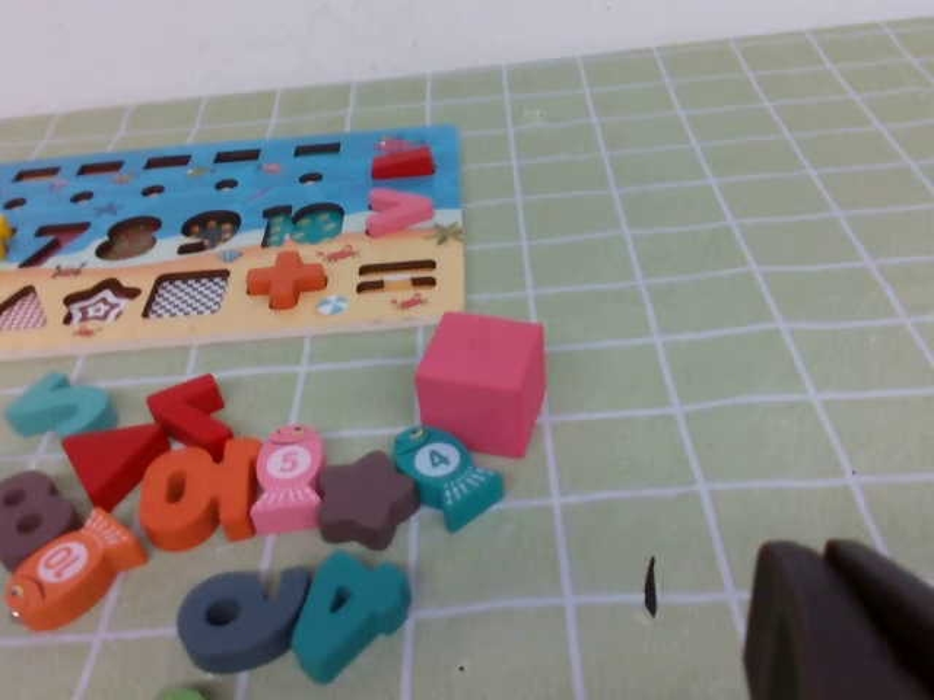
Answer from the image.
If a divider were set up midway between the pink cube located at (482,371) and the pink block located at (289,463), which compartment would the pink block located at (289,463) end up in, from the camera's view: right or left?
left
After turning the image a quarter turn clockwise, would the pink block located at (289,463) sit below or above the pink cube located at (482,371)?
above
